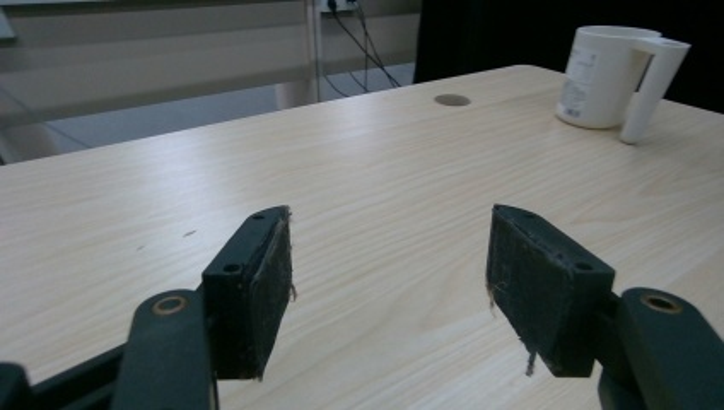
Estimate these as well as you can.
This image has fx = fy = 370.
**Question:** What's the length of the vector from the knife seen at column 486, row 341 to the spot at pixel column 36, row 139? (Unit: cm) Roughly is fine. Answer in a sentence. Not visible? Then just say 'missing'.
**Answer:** missing

